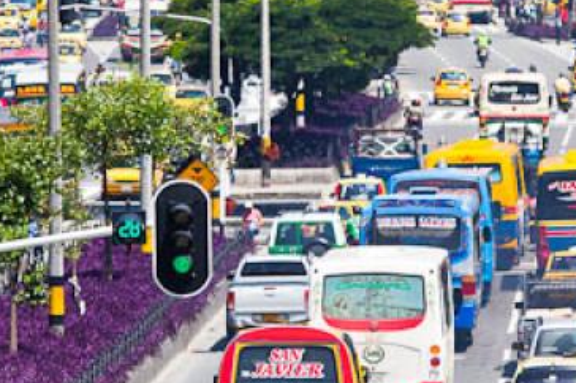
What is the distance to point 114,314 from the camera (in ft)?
188

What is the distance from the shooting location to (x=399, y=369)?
48.4 m

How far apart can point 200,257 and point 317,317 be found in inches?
718

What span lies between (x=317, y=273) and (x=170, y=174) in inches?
745

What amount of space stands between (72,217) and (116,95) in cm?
1055

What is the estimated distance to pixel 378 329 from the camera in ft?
158

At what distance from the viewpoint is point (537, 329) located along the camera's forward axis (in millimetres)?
52140

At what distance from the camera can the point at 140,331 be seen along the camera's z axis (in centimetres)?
5588

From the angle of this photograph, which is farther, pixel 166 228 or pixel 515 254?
pixel 515 254

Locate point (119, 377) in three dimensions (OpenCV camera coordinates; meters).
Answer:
(-2.88, 3.18, 52.32)

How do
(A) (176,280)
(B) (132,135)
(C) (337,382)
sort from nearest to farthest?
(A) (176,280) → (C) (337,382) → (B) (132,135)

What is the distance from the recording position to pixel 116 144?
2502 inches

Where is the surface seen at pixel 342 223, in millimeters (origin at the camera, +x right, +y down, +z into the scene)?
(1157, 688, 64737)

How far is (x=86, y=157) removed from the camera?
62.3 m

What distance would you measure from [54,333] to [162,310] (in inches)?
188

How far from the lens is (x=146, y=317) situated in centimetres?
5707

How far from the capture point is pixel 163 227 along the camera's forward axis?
2996 cm

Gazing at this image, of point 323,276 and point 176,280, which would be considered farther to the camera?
point 323,276

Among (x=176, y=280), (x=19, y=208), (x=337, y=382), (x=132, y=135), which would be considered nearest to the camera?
(x=176, y=280)

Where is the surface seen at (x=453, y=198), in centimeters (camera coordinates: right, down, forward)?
(328, 14, 6061)

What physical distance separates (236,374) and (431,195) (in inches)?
759

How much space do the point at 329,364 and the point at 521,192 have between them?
103 feet

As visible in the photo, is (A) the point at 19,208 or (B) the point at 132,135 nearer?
(A) the point at 19,208
